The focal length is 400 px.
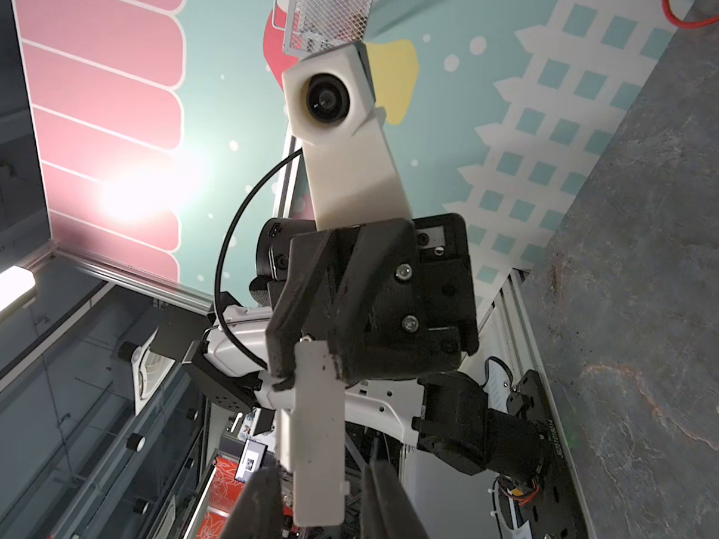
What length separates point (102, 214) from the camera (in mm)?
789

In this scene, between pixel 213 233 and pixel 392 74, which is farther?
pixel 213 233

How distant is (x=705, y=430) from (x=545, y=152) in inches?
15.89

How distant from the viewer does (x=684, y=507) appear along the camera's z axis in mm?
309

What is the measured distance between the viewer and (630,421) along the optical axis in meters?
0.378

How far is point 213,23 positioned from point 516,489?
71.5 cm

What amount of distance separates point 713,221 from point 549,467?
10.61 inches

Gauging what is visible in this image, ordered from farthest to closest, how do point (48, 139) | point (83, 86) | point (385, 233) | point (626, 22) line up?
point (48, 139), point (83, 86), point (626, 22), point (385, 233)

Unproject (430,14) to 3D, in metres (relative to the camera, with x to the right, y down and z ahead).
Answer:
(0.091, -0.317, 0.546)

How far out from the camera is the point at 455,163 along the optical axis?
2.098 feet

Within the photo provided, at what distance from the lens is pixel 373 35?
0.566 metres

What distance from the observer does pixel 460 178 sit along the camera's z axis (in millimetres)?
649

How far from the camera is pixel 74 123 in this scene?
69.2 cm

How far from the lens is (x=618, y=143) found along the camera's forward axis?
0.524 m

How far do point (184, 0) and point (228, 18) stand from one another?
72 millimetres

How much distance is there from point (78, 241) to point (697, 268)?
3.398ft

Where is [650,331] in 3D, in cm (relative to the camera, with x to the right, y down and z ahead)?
(25.8, 5.2, 38.8)

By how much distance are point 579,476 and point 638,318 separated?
0.155 metres

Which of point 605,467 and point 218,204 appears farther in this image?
point 218,204

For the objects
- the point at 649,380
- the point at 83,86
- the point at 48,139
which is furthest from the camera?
the point at 48,139

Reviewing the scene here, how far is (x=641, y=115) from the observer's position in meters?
0.495

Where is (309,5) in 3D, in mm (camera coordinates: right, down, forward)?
(-56, -266, 428)

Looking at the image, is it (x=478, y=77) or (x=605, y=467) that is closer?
(x=605, y=467)
